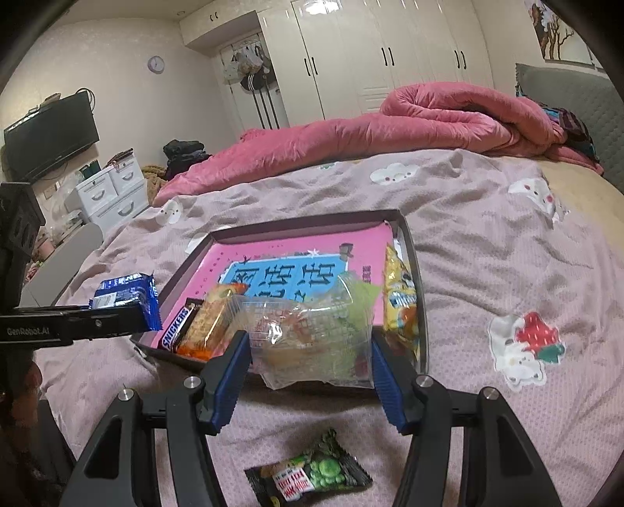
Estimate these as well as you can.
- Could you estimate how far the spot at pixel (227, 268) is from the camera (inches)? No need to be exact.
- 13 inches
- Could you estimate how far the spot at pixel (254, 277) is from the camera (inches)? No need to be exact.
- 12 inches
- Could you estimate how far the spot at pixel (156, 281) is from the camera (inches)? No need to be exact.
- 13 inches
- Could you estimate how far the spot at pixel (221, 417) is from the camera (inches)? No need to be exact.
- 3 inches
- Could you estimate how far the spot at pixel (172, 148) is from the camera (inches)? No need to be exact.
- 70 inches
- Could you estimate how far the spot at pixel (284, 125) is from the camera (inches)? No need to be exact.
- 112 inches
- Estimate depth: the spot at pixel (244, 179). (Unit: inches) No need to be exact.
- 26 inches
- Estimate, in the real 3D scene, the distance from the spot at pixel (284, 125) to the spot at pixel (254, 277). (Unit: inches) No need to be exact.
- 128 inches
